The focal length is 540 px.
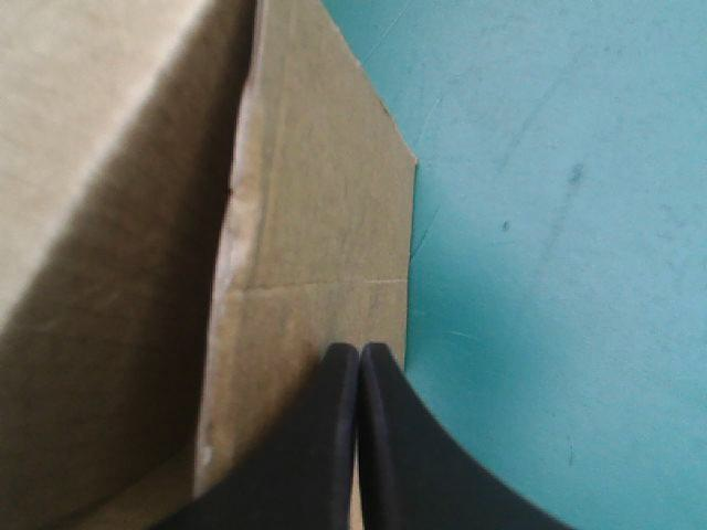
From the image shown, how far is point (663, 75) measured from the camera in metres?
0.239

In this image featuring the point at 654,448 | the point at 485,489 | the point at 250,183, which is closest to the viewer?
the point at 485,489

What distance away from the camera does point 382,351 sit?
0.113m

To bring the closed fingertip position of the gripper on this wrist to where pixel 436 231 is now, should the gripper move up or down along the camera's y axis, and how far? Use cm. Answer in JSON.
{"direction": "up", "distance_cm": 3.6}

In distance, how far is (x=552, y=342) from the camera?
0.240 metres

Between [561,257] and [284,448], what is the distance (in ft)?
0.638

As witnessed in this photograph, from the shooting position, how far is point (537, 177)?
24.7 cm

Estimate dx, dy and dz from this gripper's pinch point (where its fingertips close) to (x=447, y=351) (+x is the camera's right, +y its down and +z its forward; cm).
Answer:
(4.2, 1.9, 12.7)

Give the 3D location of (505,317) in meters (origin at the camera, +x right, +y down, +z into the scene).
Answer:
(0.069, 0.035, 0.245)

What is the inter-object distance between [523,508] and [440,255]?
7.54 inches

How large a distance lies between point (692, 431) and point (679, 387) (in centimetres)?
1.8

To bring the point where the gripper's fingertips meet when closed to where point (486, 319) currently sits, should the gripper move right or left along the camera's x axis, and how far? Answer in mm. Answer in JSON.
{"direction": "right", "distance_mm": 59}

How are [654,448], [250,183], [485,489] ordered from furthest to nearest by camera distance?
[654,448] > [250,183] > [485,489]

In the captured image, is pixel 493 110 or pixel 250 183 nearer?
pixel 250 183

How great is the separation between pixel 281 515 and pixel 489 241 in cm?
20.3

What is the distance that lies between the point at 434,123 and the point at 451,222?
1.89 inches

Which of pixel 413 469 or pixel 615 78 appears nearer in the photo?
pixel 413 469

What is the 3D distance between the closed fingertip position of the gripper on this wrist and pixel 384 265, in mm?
80

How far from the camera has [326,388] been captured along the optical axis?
9.6 cm

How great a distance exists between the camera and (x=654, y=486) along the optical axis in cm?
22.8

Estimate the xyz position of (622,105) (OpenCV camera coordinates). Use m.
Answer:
(0.119, -0.059, 0.242)

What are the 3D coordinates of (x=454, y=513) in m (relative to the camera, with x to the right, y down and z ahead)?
(0.012, 0.031, 0.062)

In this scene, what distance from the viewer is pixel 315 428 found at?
83mm

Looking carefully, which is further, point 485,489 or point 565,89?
point 565,89

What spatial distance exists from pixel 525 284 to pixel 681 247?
65 millimetres

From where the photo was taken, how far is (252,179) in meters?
0.092

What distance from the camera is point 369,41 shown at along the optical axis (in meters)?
0.267
